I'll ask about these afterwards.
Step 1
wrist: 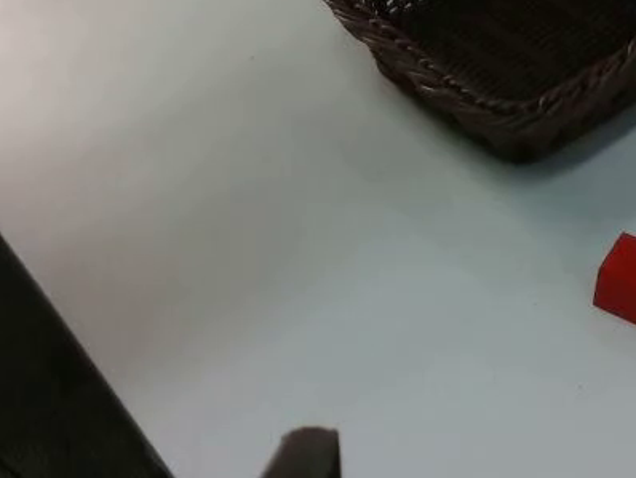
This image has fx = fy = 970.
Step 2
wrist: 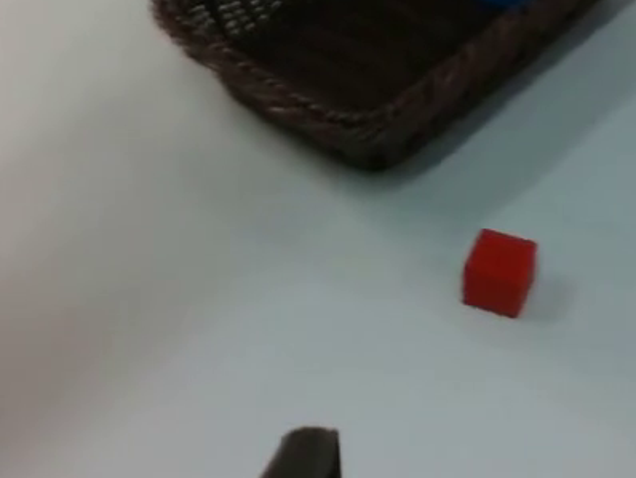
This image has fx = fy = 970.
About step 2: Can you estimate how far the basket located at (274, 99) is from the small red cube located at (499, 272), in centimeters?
~14.8 centimetres

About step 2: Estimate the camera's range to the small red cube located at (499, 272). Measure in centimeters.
~44.8 centimetres

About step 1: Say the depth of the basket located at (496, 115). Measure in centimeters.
~47.6 centimetres

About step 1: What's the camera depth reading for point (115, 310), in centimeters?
~50.2 centimetres

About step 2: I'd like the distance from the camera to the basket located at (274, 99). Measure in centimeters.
~50.2 centimetres

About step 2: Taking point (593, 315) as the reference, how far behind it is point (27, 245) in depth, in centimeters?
~7.5 centimetres

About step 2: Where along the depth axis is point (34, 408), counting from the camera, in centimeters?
~46.8 centimetres

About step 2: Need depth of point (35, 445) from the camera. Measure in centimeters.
~45.4 centimetres

